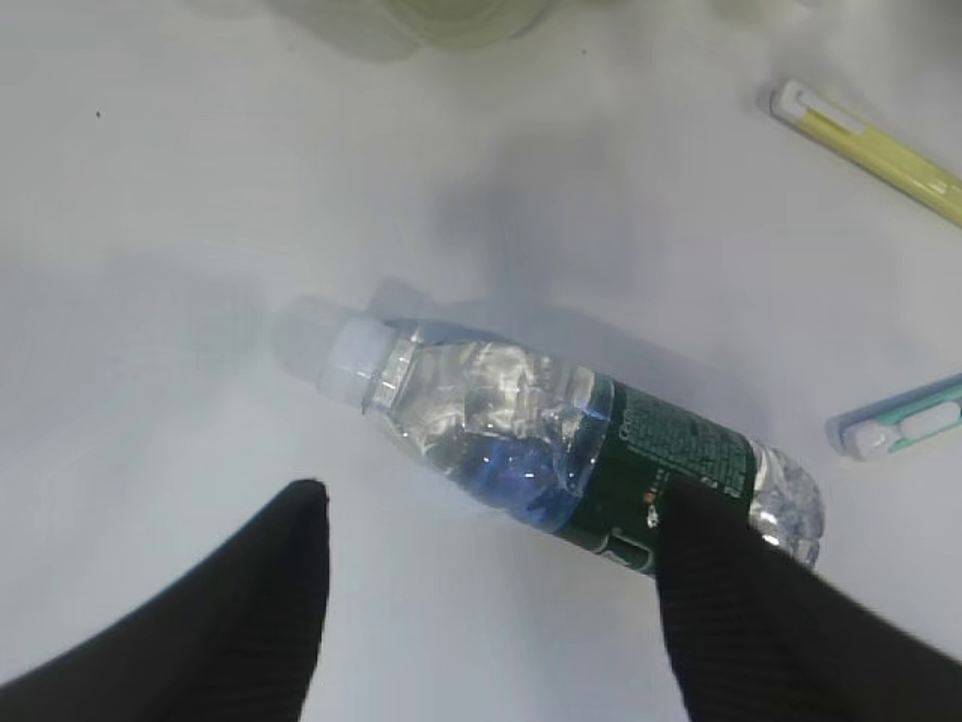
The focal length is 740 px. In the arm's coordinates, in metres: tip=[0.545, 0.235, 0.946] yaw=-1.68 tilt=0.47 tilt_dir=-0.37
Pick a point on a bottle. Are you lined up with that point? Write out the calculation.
Bottle: at (562, 447)
Spot straight below the gripper: (440, 461)
Error right in the picture ≈ 0.040 m
Error up in the picture ≈ 0.006 m
Picture right, in the arm's axes = (cos(yaw), sin(yaw)) = (cos(-1.68), sin(-1.68)) = (-0.109, -0.994)
Picture up, in the arm's axes = (-sin(yaw), cos(yaw)) = (0.994, -0.109)
Move = error right * picture right + error up * picture up = 0.040 * (-0.109, -0.994) + 0.006 * (0.994, -0.109) = (0.002, -0.040) m
New position = tip + move = (0.545, 0.235) + (0.002, -0.040) = (0.547, 0.195) m
Length of the move = sqrt(0.002^2 + (-0.040)^2) = 0.040 m
Lined up (within 0.02 m)? 0.040 >= 0.02, so no
